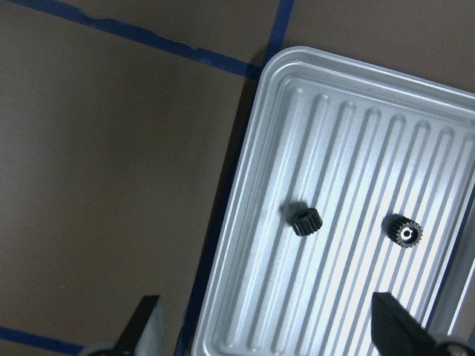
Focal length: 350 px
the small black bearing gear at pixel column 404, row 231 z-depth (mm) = 259
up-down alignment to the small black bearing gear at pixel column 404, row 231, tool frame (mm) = 6 up
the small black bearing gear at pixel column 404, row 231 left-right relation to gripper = right
